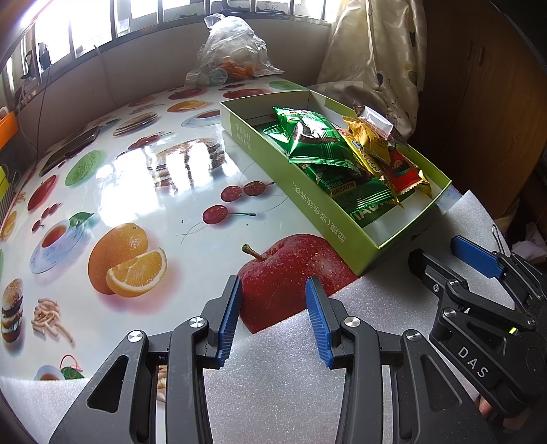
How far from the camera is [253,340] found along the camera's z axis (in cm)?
10.3

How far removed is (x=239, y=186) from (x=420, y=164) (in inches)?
7.61

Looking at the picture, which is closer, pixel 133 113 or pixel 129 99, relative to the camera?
pixel 133 113

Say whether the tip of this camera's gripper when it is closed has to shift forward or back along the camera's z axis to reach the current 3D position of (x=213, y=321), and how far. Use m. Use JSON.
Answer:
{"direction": "back", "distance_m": 0.053}

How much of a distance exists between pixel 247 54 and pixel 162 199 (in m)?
0.430

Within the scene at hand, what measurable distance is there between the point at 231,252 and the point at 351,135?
16.8 cm

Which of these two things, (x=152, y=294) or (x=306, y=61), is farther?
(x=306, y=61)

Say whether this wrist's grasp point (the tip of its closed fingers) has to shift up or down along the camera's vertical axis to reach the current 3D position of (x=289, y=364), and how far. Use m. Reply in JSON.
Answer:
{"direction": "down", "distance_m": 0.037}

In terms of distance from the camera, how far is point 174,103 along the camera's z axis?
0.344 metres

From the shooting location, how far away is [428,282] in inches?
4.18

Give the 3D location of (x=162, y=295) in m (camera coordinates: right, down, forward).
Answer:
(-0.072, 0.044, 0.122)

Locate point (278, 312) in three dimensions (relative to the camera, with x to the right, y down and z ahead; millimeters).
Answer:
(4, 50, 120)

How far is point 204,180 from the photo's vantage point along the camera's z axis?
0.188m

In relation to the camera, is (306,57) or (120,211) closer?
(120,211)

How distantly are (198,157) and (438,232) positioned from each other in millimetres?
258

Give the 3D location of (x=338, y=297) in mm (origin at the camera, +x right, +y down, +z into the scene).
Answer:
(41, 41, 120)

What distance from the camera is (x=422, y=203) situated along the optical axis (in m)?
0.172

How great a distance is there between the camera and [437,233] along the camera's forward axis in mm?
153

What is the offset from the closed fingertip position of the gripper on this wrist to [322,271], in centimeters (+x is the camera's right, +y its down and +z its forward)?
(3.4, -0.7, 0.6)

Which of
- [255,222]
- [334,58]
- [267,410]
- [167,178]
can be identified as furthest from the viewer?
[334,58]

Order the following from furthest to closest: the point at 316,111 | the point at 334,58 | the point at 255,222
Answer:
the point at 334,58, the point at 316,111, the point at 255,222

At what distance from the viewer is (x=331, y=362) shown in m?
0.063

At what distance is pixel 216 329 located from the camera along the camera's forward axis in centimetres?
7.3

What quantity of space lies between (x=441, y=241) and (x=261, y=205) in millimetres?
169

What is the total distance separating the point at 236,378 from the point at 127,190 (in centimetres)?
20.3

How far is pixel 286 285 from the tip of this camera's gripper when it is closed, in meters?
0.009

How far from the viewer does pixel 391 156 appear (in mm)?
175
